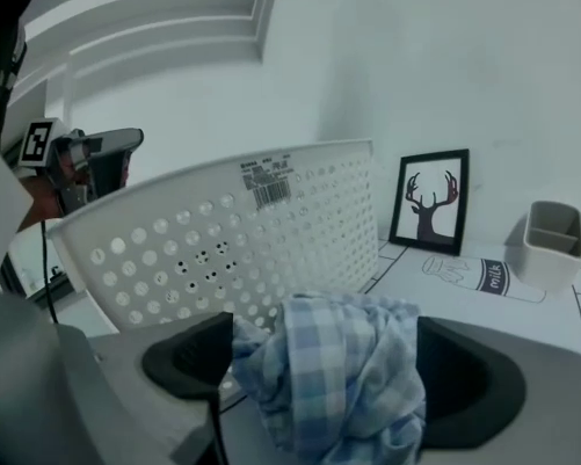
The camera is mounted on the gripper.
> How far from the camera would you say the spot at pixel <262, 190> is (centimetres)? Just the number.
14.5
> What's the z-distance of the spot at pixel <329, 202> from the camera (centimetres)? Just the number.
19.1
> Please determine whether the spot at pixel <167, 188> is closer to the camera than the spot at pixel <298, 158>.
yes
